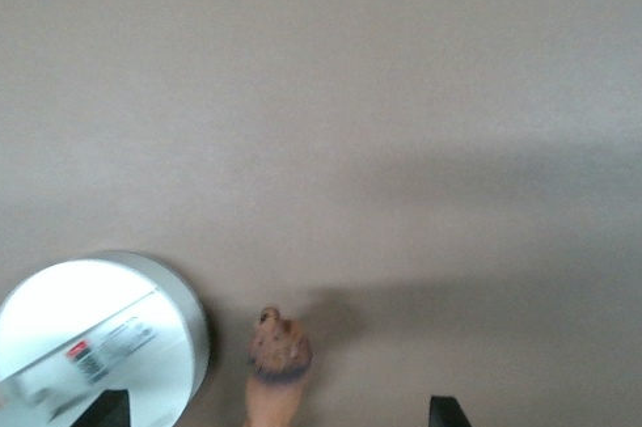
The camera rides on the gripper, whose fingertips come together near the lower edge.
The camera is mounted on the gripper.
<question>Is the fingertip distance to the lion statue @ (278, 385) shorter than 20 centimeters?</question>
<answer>yes</answer>
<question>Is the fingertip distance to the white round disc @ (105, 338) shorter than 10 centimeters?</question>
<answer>no</answer>
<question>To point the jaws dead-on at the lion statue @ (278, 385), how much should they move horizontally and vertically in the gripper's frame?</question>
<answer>left 0.6 centimeters; down 2.1 centimeters</answer>
